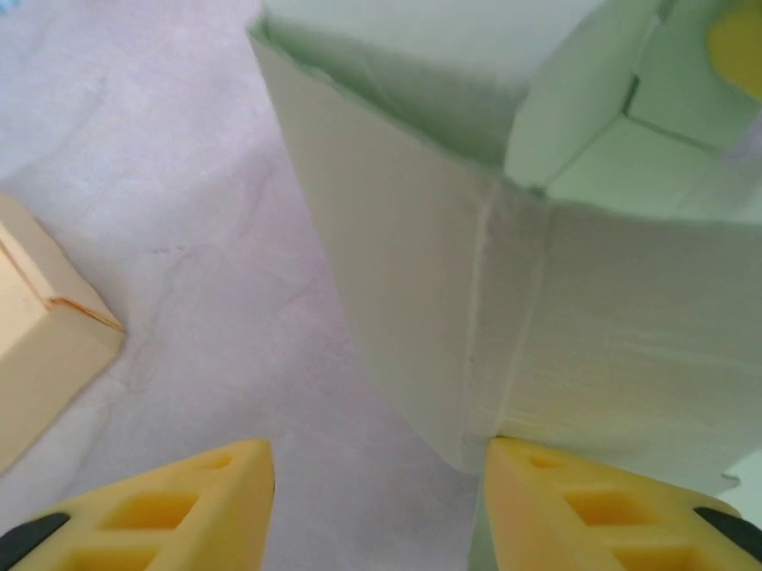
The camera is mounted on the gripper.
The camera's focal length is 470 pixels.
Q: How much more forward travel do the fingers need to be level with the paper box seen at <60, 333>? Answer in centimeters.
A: About 9.1 cm along the axis.
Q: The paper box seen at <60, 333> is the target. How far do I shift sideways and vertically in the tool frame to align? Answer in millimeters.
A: The sideways and vertical offset from the gripper's axis to the paper box seen at <60, 333> is 127 mm left and 26 mm down.
